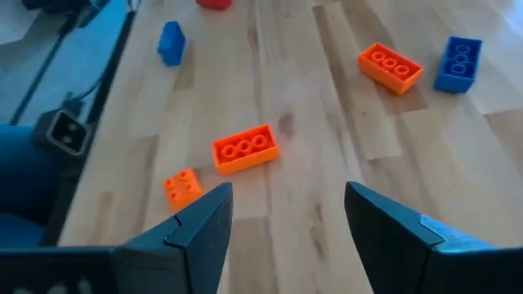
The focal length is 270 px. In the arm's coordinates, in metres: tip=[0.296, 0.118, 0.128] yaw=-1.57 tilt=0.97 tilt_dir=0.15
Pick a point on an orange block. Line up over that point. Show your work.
Orange block: pixel (246, 149)
Spot straight below the gripper: (314, 260)
Error right in the image ≈ -0.056 m
Error up in the image ≈ 0.104 m
Image right, in the arm's axes = (cos(yaw), sin(yaw)) = (cos(-1.57), sin(-1.57)) = (0.001, -1.000)
Image up, in the arm's axes = (-sin(yaw), cos(yaw)) = (1.000, 0.001)
Move = error right × image right + error up × image up = -0.056 × (0.001, -1.000) + 0.104 × (1.000, 0.001) = (0.104, 0.056) m
New position = tip + move = (0.296, 0.118) + (0.104, 0.056) = (0.400, 0.174) m
Length of the move = √(0.104² + 0.056²) = 0.118 m
Lined up before moving (within 0.02 m)? 0.118 ≥ 0.02, so no
